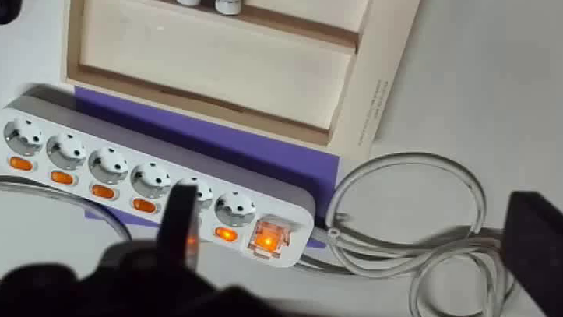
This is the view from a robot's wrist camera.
<question>distance from camera to the large switch at (269, 241)?</question>
<answer>About 55.1 cm.</answer>
<question>I'd like the distance from the camera to the small switch at (226, 234).</question>
<answer>About 55.3 cm.</answer>
<question>what depth is pixel (287, 84) at</question>
<answer>About 51.3 cm.</answer>
<question>Which of these is closer to the viewer: pixel (542, 258) or pixel (108, 135)?</question>
<answer>Pixel (542, 258).</answer>
<question>Given 38 cm, is pixel (114, 84) nearer the camera than that?</question>
<answer>No.</answer>
<question>So how far away from us is pixel (332, 19) in this picture?</question>
<answer>About 48.3 cm.</answer>
